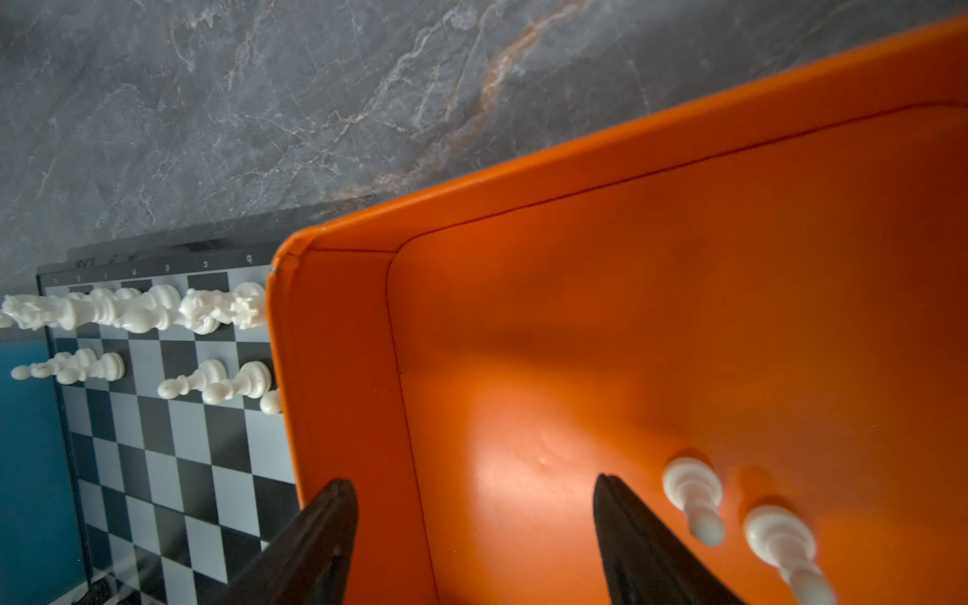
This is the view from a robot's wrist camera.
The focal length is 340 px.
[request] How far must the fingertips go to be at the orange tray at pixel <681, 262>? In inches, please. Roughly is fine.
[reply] It measures 4 in.
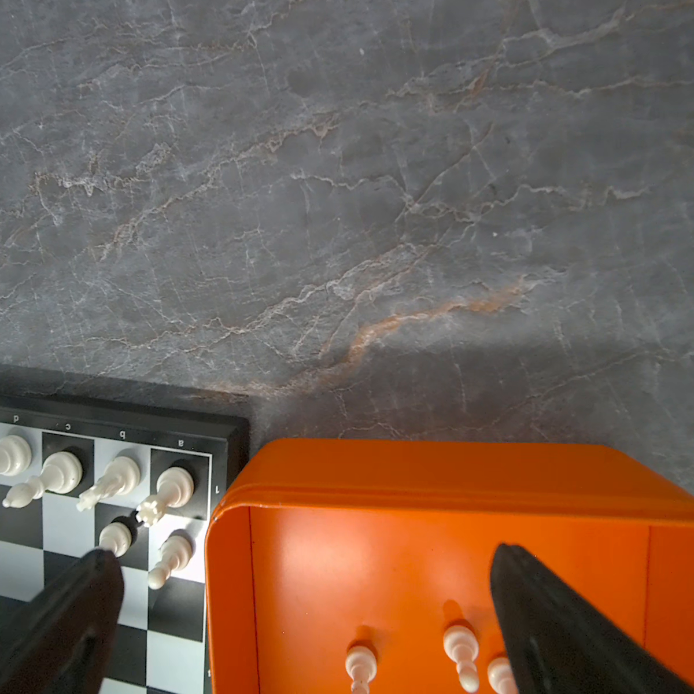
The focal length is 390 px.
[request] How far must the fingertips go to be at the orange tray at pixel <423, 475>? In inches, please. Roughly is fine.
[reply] It measures 3 in.
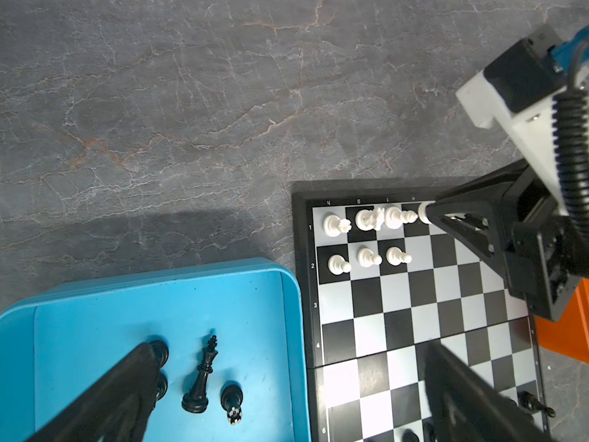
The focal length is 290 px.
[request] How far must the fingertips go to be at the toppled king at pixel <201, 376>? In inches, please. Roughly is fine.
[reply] It measures 7 in.
